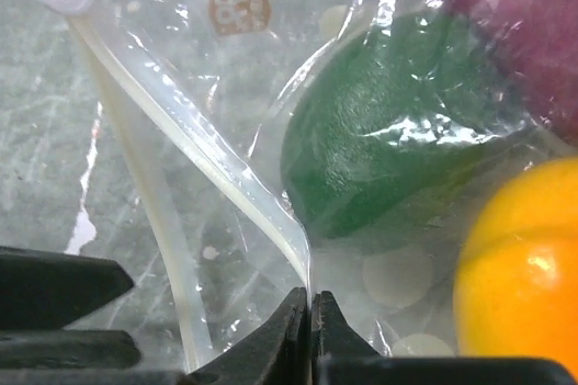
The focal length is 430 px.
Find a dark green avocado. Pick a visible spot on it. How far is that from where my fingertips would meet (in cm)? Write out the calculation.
Where the fingertips would meet: pixel (319, 295), depth ≈ 14.9 cm
Dark green avocado: pixel (394, 124), depth ≈ 13.2 cm
Ahead = object depth - fingertip depth = 13.2 - 14.9 = -1.7 cm
Right of the fingertips ≈ 2.3 cm
Down from the fingertips ≈ -5.4 cm
Total distance = √(ahead² + right² + down²) = √((-1.7)² + 2.3² + (-5.4)²) = 6.1 cm
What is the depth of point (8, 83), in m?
0.252
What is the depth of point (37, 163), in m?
0.244
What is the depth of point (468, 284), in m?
0.137
